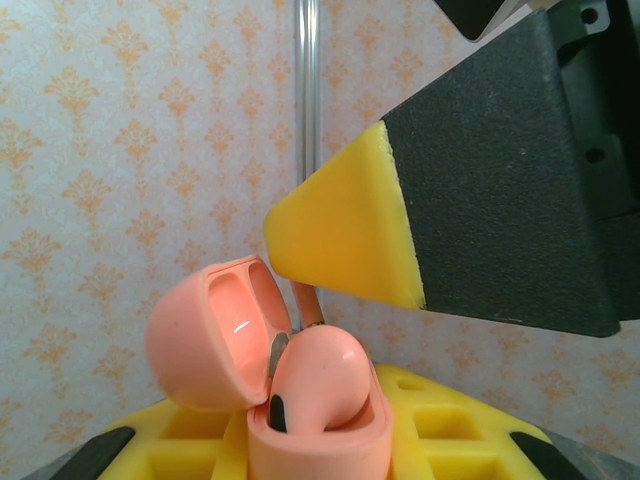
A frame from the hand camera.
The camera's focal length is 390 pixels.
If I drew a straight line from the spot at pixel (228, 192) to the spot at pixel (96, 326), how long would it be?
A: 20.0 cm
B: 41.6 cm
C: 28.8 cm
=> C
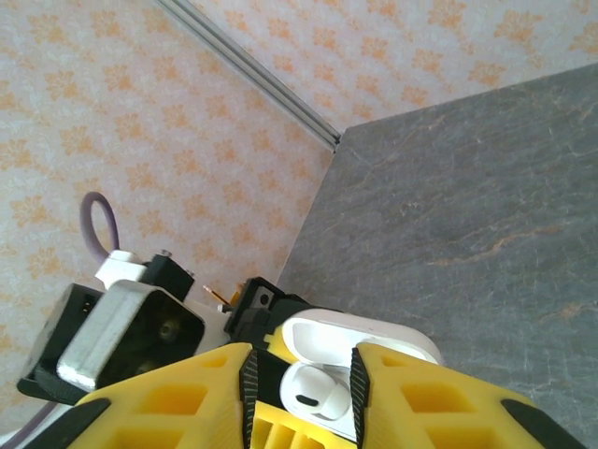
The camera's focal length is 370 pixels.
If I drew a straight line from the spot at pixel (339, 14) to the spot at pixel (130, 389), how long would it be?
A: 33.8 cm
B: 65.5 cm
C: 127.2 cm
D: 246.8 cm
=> B
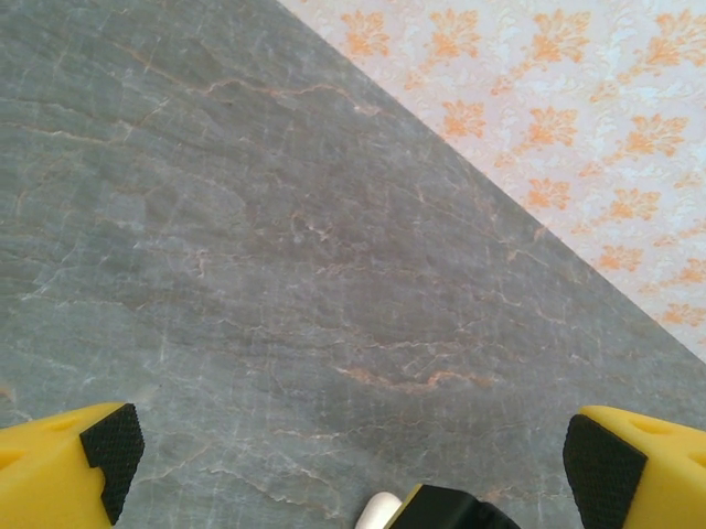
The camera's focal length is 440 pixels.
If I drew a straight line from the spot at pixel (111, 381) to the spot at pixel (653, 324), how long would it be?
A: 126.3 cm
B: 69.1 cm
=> B
